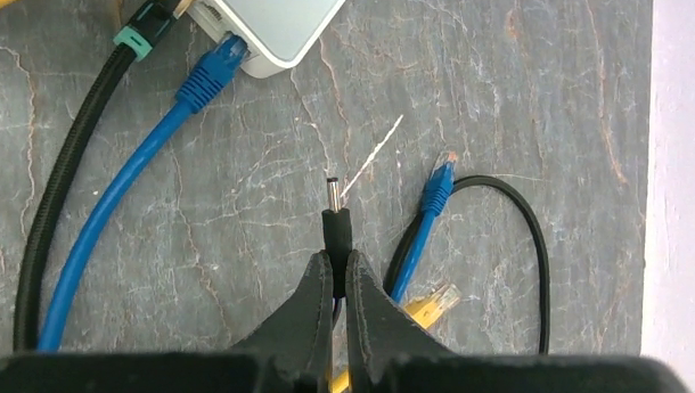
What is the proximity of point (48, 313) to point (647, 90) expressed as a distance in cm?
56.4

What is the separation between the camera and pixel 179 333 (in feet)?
0.640

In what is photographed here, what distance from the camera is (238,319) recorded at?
0.212m

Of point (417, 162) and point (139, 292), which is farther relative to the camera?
point (417, 162)

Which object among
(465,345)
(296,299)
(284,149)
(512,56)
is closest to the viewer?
(296,299)

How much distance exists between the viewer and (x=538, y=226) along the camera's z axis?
1.186 feet

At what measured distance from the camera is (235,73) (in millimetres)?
213

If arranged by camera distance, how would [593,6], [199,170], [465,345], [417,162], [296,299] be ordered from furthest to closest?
1. [593,6]
2. [465,345]
3. [417,162]
4. [199,170]
5. [296,299]

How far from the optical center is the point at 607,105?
451 mm

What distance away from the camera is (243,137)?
0.704ft

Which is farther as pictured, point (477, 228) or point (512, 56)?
point (512, 56)

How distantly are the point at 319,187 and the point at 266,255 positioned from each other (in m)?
0.043

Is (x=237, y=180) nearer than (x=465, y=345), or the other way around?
(x=237, y=180)

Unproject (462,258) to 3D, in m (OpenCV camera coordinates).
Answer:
(0.072, 0.039, 0.311)

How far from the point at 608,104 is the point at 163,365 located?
50.0 cm

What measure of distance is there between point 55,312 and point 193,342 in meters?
0.055

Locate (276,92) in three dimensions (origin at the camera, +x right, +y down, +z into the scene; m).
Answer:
(-0.033, -0.047, 0.226)

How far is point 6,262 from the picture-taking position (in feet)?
0.521

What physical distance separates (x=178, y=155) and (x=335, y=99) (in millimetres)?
86

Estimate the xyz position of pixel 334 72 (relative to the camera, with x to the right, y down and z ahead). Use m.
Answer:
(-0.007, -0.062, 0.248)

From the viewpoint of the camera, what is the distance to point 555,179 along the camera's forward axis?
1.275ft

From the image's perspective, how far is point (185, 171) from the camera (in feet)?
0.649
